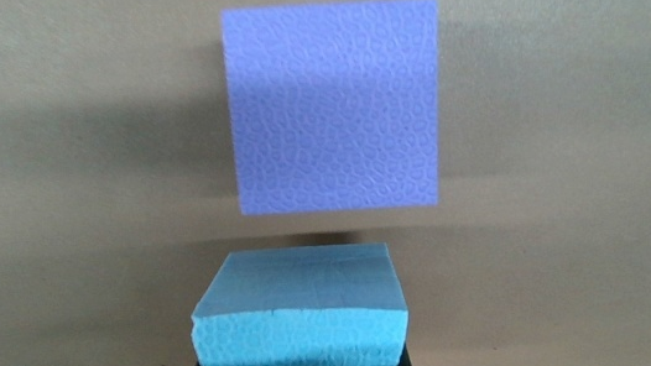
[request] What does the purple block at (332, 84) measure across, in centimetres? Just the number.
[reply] 5.7
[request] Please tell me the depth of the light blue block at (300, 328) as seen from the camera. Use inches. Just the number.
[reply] 5.3
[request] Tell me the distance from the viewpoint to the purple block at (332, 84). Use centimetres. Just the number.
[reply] 13.1
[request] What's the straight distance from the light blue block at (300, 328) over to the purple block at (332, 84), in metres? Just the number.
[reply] 0.068
